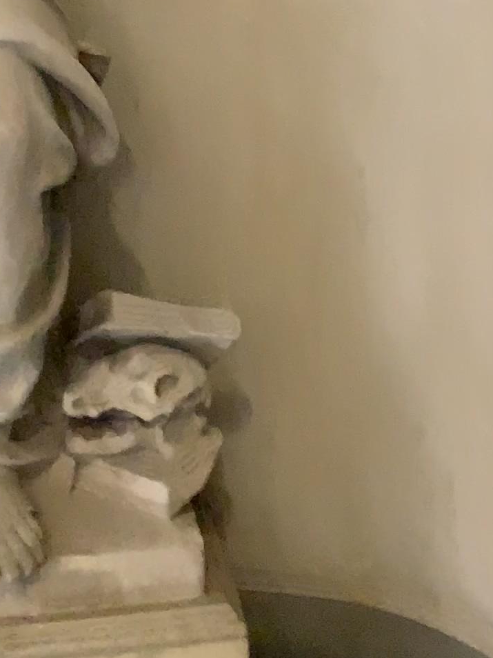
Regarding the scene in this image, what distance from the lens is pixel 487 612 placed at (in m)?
2.91

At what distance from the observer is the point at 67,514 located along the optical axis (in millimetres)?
2717

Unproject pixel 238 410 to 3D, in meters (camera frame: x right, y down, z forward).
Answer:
(-0.02, 0.24, 3.22)

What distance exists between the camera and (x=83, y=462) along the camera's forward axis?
2.80 meters

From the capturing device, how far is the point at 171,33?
3.37 m

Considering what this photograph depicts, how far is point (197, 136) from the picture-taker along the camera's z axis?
339 centimetres

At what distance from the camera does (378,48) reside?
307 centimetres

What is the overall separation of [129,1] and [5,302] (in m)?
1.35

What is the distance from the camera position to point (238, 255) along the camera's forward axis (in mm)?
3396

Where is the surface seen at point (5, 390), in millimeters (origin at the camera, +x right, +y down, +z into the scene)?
(-551, 139, 2596)

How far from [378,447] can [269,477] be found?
1.34ft

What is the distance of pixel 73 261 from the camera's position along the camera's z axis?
3.07 m

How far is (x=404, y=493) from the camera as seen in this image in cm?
319

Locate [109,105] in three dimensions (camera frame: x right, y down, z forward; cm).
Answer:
(-42, -69, 341)

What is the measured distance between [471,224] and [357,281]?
0.48 m
